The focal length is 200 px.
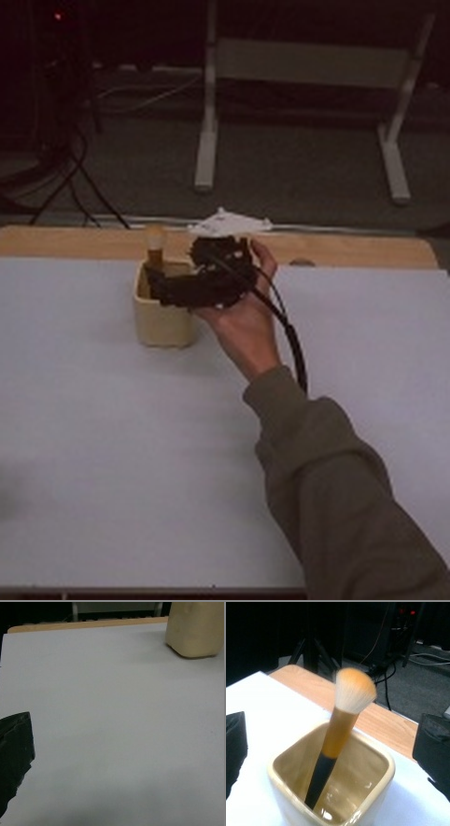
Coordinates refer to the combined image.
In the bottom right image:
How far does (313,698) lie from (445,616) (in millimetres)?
1833

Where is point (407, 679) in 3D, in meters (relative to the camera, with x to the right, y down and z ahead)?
(0.512, -0.255, 1.600)

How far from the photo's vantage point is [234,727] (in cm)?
7.4

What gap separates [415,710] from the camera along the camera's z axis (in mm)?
1358

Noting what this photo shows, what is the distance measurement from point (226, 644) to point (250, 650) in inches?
5.54

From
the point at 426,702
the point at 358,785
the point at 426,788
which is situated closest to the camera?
the point at 358,785

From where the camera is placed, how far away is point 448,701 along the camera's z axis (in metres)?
1.438

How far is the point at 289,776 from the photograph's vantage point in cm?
18.9

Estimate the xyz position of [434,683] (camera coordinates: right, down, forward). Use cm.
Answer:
(69.2, -22.1, 157.8)

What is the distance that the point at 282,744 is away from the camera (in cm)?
30.7

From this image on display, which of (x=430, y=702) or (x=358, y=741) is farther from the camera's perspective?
(x=430, y=702)

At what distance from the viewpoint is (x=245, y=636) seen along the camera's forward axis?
0.895 meters

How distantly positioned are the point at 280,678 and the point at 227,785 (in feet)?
1.381

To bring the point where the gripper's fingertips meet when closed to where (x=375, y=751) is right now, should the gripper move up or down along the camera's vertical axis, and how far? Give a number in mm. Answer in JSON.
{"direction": "down", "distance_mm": 25}

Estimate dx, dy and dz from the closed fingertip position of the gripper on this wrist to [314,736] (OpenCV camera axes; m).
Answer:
(-0.015, 0.014, 0.080)

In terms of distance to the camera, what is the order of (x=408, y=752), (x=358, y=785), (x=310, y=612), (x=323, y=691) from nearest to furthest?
(x=358, y=785) < (x=408, y=752) < (x=323, y=691) < (x=310, y=612)

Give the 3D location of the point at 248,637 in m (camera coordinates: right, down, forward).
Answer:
(-0.426, -0.366, 0.910)

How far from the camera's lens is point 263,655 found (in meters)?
1.053

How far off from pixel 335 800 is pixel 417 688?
1430mm

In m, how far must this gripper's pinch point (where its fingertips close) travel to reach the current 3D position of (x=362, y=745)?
0.079

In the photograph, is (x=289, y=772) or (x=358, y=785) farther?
(x=358, y=785)

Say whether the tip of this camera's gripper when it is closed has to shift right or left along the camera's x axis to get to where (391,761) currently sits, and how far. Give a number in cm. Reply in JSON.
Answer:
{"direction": "right", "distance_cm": 4.8}

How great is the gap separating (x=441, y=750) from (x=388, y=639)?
149.9 cm

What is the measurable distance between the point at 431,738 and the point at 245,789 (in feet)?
0.800

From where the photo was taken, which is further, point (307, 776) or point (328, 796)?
point (328, 796)

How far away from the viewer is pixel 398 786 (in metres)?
0.271

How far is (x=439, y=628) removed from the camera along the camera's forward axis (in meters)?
1.878
